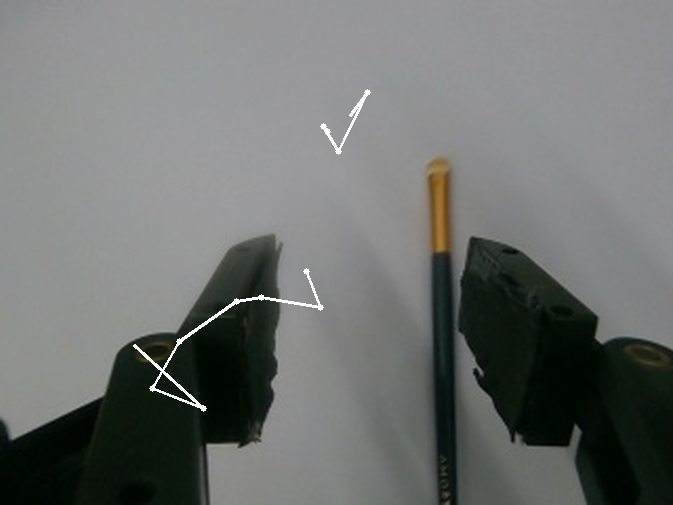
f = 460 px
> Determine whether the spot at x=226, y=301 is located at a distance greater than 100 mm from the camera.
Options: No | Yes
No
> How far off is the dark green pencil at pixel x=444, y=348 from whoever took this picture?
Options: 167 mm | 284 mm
167 mm
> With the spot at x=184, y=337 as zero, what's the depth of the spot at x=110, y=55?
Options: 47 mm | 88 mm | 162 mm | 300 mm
162 mm
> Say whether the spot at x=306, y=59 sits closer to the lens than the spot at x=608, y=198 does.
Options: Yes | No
No
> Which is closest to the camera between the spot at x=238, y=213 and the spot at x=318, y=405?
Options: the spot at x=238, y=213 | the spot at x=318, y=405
the spot at x=318, y=405
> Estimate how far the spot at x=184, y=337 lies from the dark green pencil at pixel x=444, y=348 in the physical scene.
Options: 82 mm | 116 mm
116 mm
